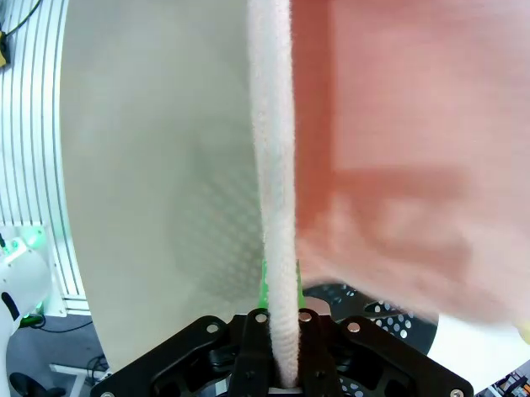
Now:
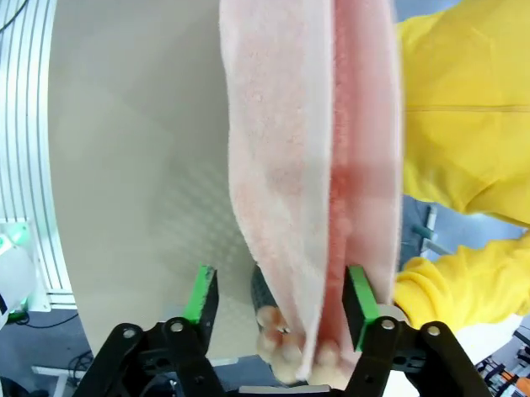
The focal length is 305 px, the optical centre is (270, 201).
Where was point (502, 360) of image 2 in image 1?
[525, 372]
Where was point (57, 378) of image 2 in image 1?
[75, 377]
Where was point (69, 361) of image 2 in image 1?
[88, 361]
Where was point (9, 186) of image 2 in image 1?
[24, 188]
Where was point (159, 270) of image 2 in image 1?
[178, 281]
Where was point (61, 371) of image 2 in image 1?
[79, 370]
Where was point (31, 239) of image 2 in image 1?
[47, 243]
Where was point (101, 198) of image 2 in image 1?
[117, 205]
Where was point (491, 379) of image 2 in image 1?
[513, 392]
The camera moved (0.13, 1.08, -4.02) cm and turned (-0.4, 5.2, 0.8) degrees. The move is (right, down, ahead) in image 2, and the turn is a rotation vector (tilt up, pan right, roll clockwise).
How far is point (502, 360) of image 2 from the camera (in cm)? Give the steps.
In image 1: (525, 372)
Lens distortion: too large to triangulate
Depth by eye ≈ 274.0 cm
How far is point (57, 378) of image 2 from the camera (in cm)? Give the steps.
In image 1: (75, 377)
Lens distortion: too large to triangulate
Depth by eye ≈ 139.2 cm
